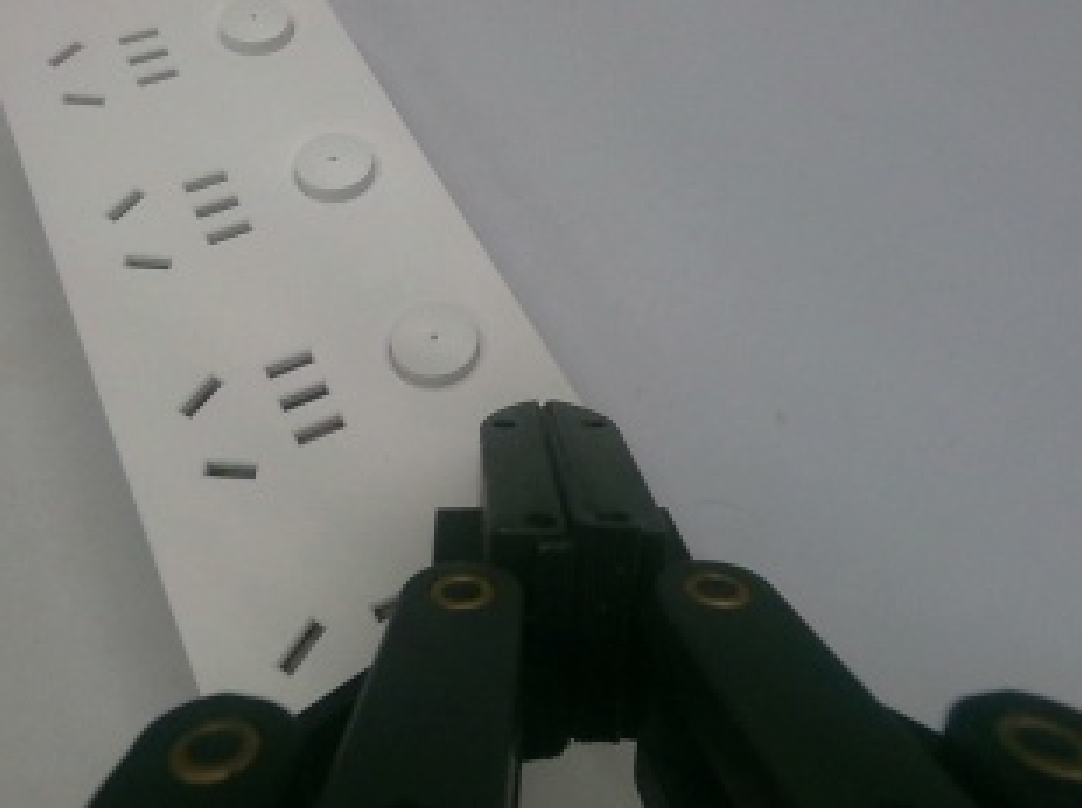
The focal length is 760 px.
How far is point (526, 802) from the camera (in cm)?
8.0
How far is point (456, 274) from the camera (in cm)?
13.0
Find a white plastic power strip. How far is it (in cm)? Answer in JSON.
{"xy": [313, 341], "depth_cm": 12.3}
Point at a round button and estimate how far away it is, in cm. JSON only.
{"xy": [435, 334], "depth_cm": 12.3}
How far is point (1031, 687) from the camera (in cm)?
13.4
